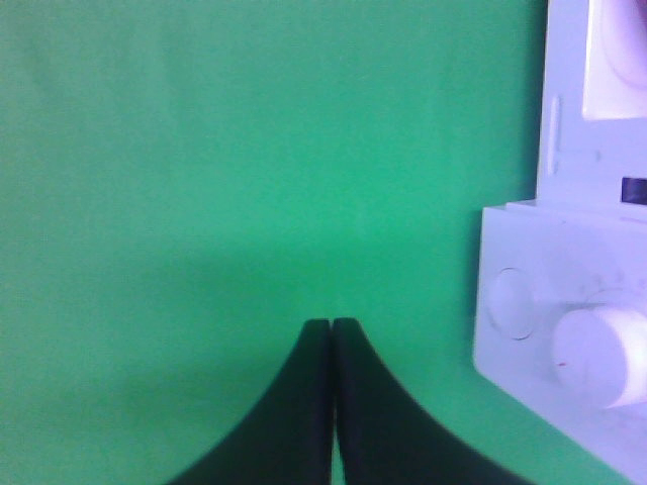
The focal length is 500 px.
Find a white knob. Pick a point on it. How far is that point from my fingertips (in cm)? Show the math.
Where the fingertips would meet: at (324, 355), depth ≈ 12.0 cm
White knob: at (598, 356), depth ≈ 18.7 cm
Ahead = object depth - fingertip depth = 18.7 - 12.0 = 6.7 cm
Right of the fingertips ≈ 10.0 cm
Down from the fingertips ≈ 1.7 cm
Total distance = √(ahead² + right² + down²) = √(6.7² + 10.0² + 1.7²) = 12.2 cm
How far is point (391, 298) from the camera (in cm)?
27.7
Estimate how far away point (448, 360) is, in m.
0.30
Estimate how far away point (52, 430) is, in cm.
23.1
